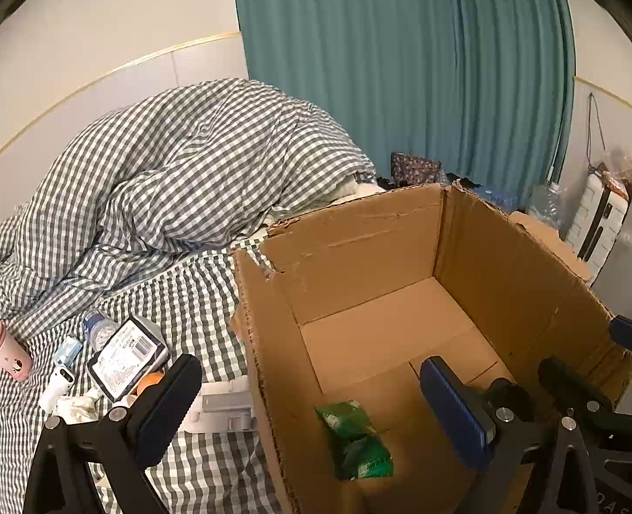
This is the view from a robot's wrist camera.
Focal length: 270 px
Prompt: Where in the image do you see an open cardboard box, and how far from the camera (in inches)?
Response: (364,235), 11.6 inches

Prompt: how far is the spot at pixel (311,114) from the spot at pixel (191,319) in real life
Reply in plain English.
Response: approx 20.4 inches

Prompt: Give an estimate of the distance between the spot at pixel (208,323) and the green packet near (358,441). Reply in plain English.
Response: They're about 11.0 inches apart.

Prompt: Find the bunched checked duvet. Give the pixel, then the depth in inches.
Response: (181,170), 15.8 inches

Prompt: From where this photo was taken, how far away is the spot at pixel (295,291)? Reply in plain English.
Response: It's about 12.0 inches away.

